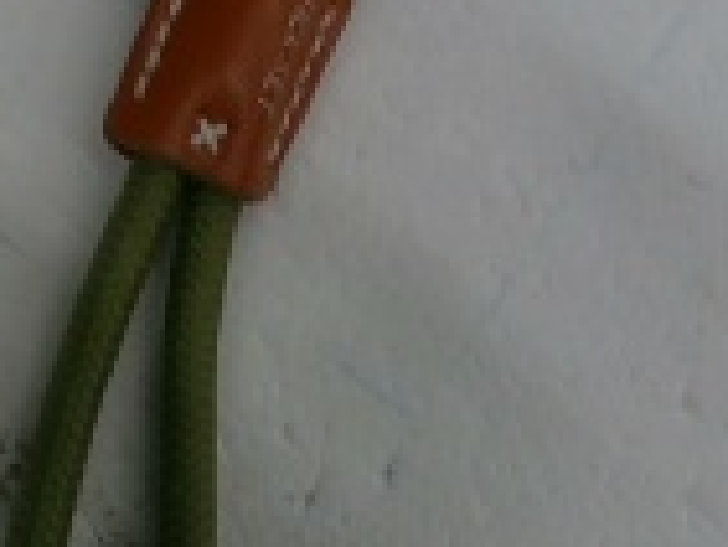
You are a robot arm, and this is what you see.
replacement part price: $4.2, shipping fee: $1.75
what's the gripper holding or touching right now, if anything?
nothing, no gripper in view
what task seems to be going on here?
can't tell from this photo
Find out if the spot near (209, 214) is farther than 30 centimeters from the camera
Yes or no?
No.
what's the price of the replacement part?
$4.2
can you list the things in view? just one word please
strap
please estimate depth for the spot at pixel (472, 296)
Answer in centimeters.
15.0
